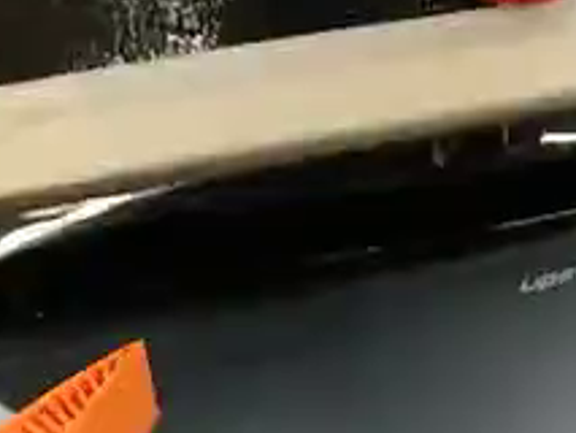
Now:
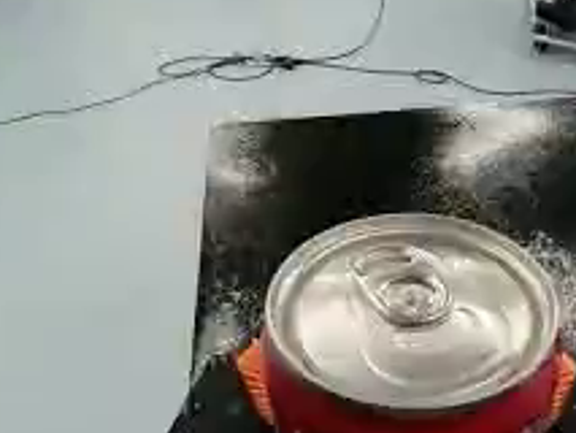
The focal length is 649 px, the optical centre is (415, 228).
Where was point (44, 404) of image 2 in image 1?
out of view
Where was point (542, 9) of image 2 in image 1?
out of view
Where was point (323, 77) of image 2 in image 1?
out of view
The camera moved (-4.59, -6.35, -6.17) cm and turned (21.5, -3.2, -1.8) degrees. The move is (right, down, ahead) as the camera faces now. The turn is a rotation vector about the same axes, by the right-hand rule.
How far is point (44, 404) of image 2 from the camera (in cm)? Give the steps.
In image 1: out of view, so can't triangulate
Depth ≈ 127.3 cm
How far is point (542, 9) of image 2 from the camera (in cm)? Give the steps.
In image 1: out of view, so can't triangulate
Depth ≈ 308.9 cm
